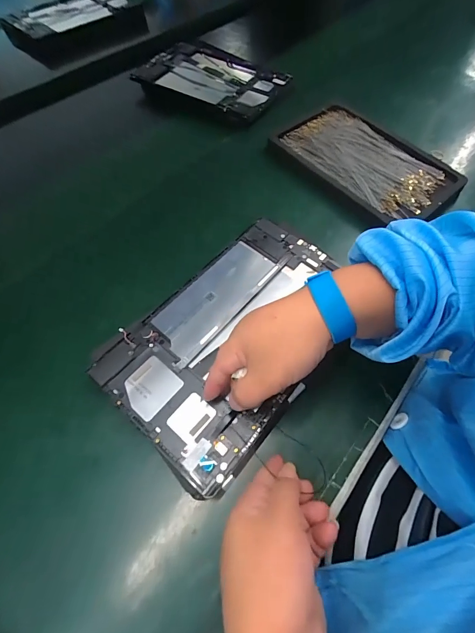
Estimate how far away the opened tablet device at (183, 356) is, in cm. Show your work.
Endpoints: (140, 430), (336, 264)
Physical size: about 24.5 cm
Apparent size = sqrt((336 - 140)^2 + (430 - 264)^2) = 257 px
Focal length: about 340 px
Distance = focal length * physical size / apparent size = 340 * 24.5 / 257 = 32.4 cm
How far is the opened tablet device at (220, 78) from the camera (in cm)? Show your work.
Endpoints: (130, 74), (292, 79)
Physical size: about 28.3 cm
Apparent size = sqrt((292 - 130)^2 + (79 - 74)^2) = 162 px
Distance = focal length * physical size / apparent size = 340 * 28.3 / 162 = 59.4 cm
